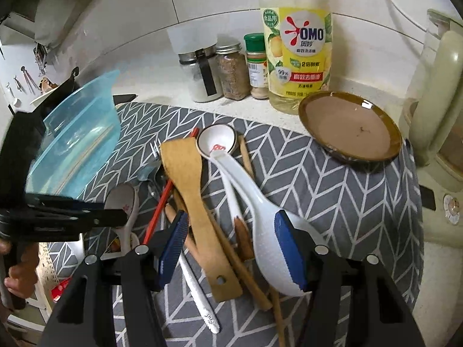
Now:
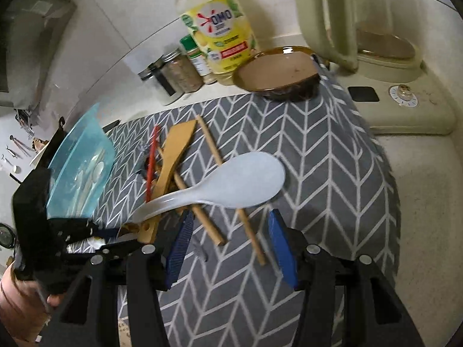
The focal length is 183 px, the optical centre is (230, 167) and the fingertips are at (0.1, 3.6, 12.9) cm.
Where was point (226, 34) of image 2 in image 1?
[308, 55]
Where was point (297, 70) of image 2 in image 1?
[362, 129]
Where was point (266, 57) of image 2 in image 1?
[336, 100]
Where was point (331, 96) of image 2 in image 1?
[405, 194]
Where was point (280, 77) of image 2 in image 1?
[346, 133]
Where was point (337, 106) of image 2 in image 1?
[407, 208]
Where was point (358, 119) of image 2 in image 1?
[420, 231]
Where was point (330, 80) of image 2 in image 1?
[414, 179]
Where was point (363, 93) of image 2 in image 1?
[426, 195]
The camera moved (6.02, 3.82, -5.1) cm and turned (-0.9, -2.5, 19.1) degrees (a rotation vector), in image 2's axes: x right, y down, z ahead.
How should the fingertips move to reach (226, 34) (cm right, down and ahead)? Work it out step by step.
Same point in image 1: (308, 55)
Lens distortion: too large to triangulate
Estimated depth ≈ 22.8 cm
Right of the camera ≈ -0.7 cm
Down from the camera ≈ -20.6 cm
Offset = (right, down, depth) − fingertips = (-0.7, -20.6, 22.8) − (0.1, 3.6, 12.9) = (-0.8, -24.2, 9.9) cm
Would the fingertips close on that exact spot? no
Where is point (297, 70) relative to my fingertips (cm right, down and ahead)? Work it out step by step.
Same point in image 1: (362, 129)
Lens distortion: too large to triangulate
Estimated depth ≈ 24.4 cm
Right of the camera ≈ 10.4 cm
Down from the camera ≈ -15.2 cm
Offset = (right, down, depth) − fingertips = (10.4, -15.2, 24.4) − (0.1, 3.6, 12.9) = (10.3, -18.8, 11.5) cm
Would the fingertips close on that exact spot? no
